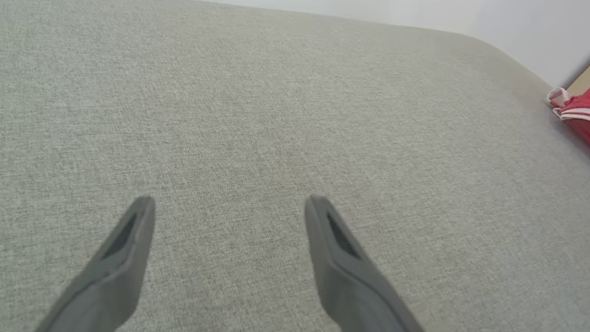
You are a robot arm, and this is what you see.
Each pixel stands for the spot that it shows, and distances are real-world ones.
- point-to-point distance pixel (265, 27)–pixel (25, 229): 279 mm
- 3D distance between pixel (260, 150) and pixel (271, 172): 17 mm
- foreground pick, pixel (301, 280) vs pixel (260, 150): Pixel (301, 280)
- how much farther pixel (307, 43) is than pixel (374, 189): 121 mm
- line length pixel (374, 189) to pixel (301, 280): 84 mm
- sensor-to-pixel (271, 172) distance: 206 mm
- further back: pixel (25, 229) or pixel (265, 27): Pixel (265, 27)
